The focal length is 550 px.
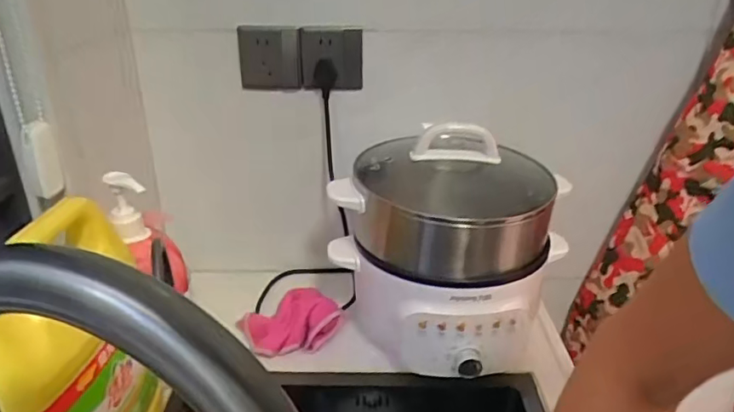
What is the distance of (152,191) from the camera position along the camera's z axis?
928 millimetres

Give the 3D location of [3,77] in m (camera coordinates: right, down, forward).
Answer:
(-0.360, -0.128, 0.543)

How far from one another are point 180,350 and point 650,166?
808 mm

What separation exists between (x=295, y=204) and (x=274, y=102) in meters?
0.273

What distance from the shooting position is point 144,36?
736 mm

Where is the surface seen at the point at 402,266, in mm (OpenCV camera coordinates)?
(42, 73, 655)

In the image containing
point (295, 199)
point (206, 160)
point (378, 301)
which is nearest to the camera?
point (378, 301)

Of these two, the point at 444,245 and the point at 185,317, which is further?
the point at 444,245

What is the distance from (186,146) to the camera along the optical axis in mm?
887

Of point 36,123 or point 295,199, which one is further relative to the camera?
point 295,199

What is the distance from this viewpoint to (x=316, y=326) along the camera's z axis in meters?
0.738

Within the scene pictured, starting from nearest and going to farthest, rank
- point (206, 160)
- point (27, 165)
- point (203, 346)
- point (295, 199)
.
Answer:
point (203, 346)
point (27, 165)
point (206, 160)
point (295, 199)

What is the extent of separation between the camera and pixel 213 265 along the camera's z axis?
2.995 ft

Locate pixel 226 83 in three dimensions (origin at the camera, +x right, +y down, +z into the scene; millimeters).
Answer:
(-205, -177, 794)

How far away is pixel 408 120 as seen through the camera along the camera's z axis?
37.86 inches

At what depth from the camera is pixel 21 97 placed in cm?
55.3

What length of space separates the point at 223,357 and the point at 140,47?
2.199 feet

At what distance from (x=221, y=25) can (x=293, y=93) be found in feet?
0.434

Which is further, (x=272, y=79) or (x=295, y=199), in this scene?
(x=295, y=199)

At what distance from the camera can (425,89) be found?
922mm

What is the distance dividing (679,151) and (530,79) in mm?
321

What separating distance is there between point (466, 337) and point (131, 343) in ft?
1.671

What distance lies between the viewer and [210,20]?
722 mm
